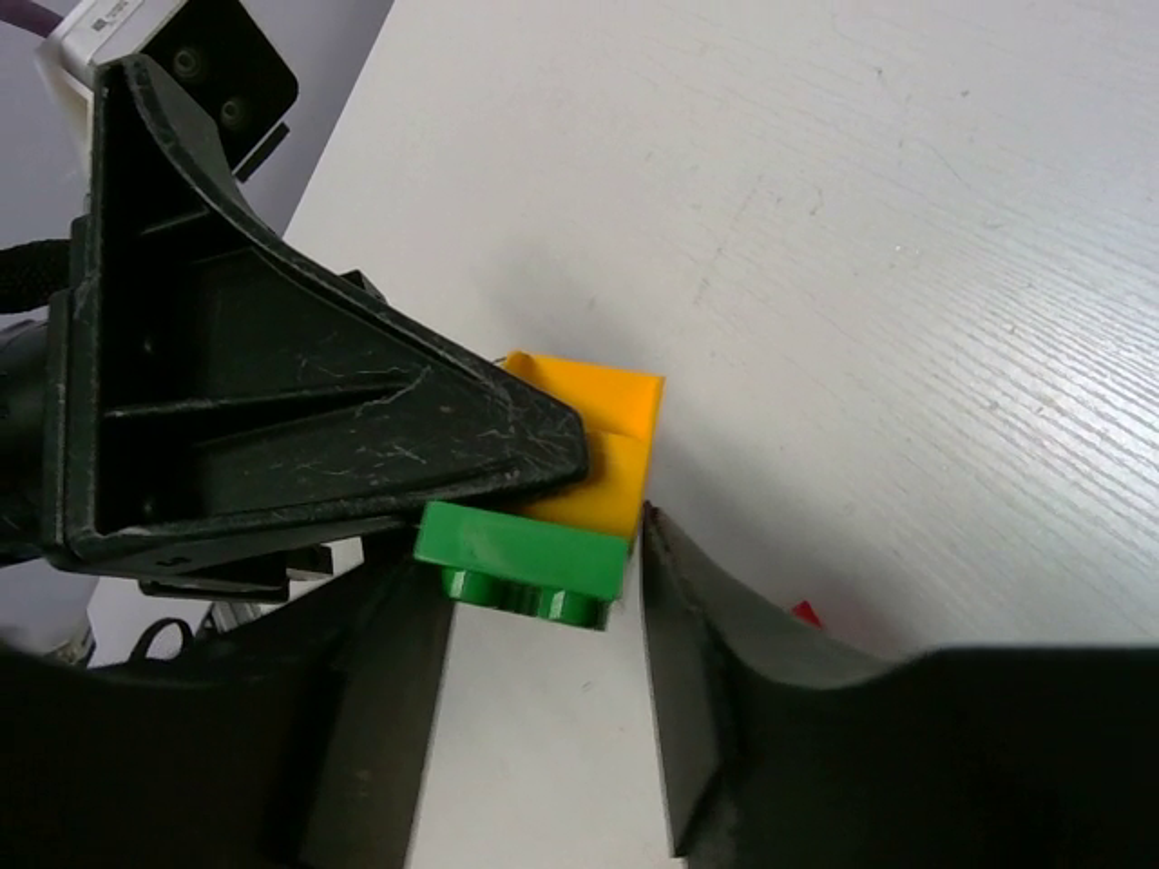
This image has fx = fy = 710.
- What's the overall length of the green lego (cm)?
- 3.3 centimeters
